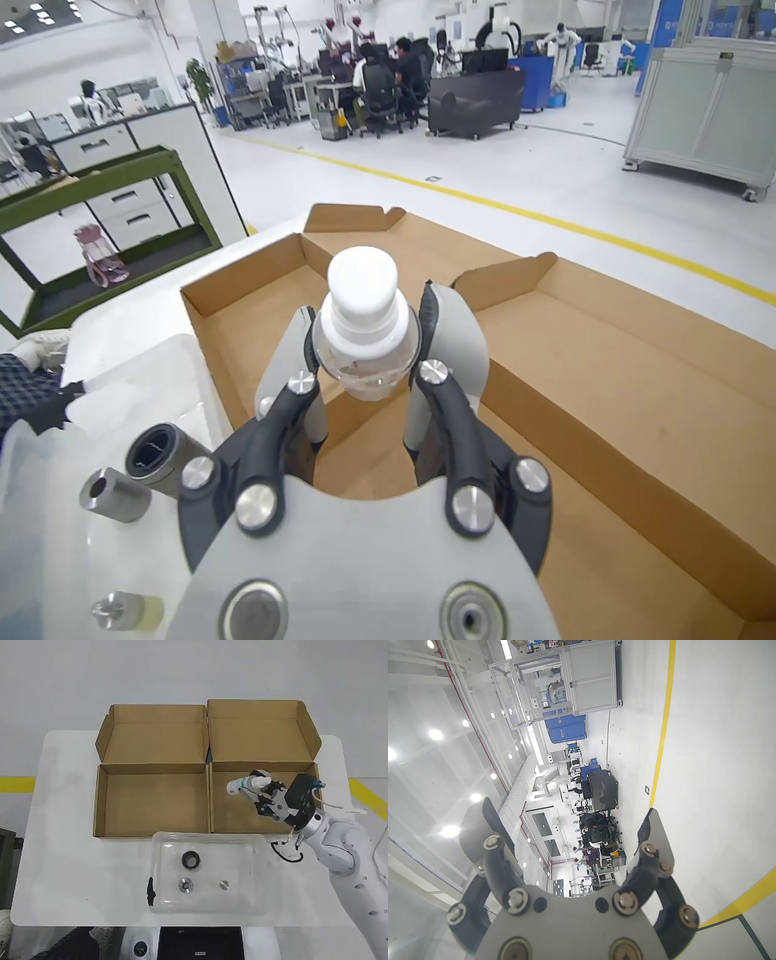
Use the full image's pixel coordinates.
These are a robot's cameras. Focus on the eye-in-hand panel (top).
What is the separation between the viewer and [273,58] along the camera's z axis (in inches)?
208.00

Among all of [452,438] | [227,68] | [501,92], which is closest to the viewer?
[452,438]

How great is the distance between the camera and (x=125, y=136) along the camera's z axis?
142.3cm

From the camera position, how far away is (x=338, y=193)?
2.614m

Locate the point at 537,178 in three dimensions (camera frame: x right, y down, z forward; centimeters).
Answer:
(134.2, -108.8, 234.6)

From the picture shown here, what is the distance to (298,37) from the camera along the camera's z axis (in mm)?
5344

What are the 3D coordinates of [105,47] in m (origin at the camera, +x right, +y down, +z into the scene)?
(-4.650, -4.470, 4.377)

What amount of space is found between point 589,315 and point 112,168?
1129mm

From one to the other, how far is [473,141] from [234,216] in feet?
9.788

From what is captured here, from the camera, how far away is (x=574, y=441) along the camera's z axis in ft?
0.729

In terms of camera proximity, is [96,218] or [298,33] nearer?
[96,218]

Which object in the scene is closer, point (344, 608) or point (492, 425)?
point (344, 608)

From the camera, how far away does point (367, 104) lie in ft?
13.048

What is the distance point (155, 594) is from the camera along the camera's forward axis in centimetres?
22.3

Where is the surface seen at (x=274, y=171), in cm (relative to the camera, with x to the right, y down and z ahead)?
(-125.0, -165.4, 346.6)

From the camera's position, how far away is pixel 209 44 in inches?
196.83

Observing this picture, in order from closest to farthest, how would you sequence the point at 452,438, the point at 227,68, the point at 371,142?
the point at 452,438
the point at 371,142
the point at 227,68

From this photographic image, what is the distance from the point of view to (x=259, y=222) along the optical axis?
2331 millimetres

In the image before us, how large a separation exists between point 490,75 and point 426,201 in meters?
2.219

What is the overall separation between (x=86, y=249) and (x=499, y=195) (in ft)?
7.733

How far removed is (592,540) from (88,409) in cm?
48.3

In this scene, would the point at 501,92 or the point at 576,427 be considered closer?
the point at 576,427

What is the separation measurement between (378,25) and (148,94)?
4.498 m
